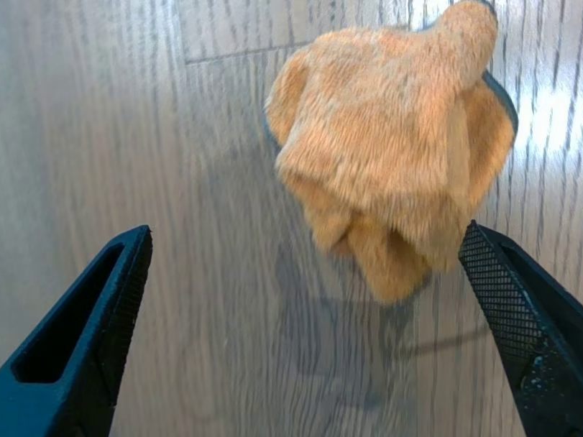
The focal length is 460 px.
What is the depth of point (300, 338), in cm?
30.0
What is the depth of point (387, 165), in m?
0.179
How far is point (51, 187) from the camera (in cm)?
33.1
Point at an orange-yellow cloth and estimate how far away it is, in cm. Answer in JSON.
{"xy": [390, 113], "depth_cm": 17.7}
